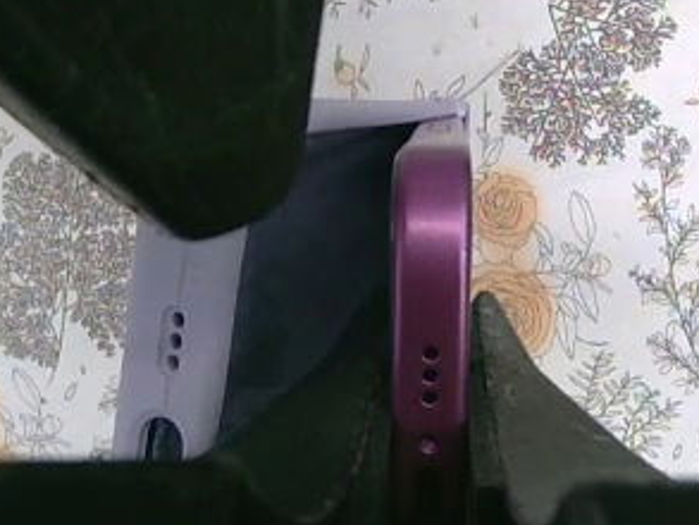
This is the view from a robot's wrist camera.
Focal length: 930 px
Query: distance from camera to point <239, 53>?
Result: 0.067 meters
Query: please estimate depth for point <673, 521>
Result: 0.038 meters
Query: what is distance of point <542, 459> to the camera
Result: 0.081 meters
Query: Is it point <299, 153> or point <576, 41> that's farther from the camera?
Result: Point <576, 41>
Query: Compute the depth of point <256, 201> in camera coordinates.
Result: 0.074 meters
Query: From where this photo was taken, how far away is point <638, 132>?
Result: 0.339 meters
